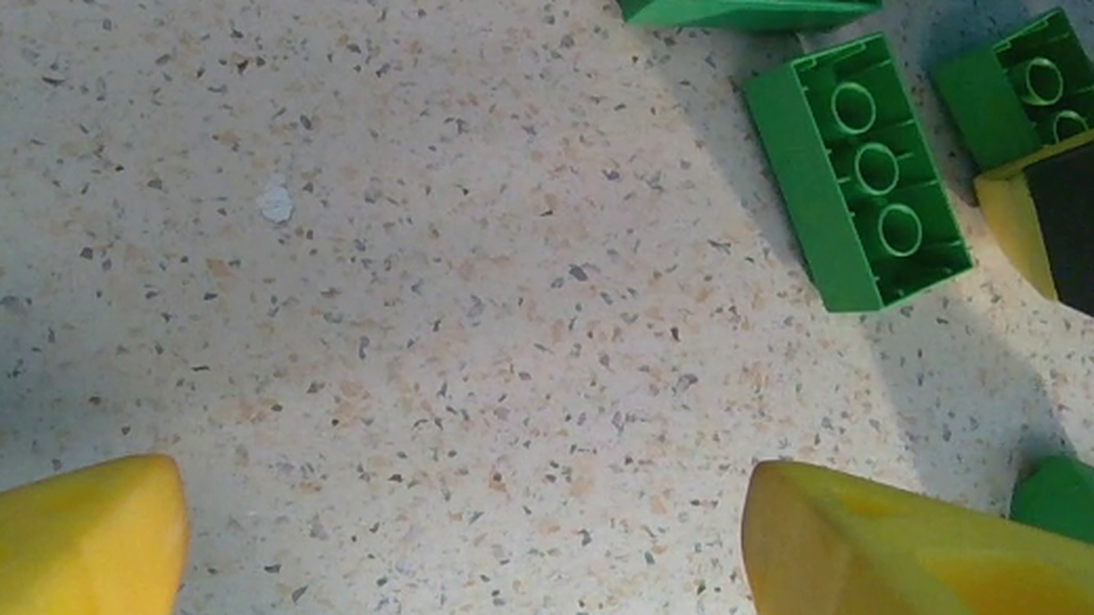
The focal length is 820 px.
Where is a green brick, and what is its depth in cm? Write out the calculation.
Pixel: (851, 158)
Opposite edges: (786, 204), (929, 150)
Apparent span = sqrt((929 - 786)^2 + (204 - 150)^2) = 153 px
Actual span: about 3.7 cm
Depth = focal length * actual span / apparent span = 820 * 3.7 / 153 = 19.8 cm
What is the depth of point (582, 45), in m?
0.207
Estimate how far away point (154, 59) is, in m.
0.178
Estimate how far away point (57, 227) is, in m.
0.168
